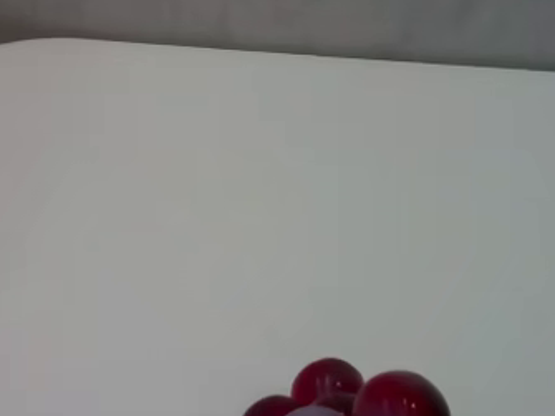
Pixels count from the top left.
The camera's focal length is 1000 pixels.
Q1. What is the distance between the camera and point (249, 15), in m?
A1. 0.491 metres

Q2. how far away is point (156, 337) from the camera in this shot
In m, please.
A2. 0.340 metres

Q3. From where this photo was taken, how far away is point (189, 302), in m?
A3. 0.354 metres

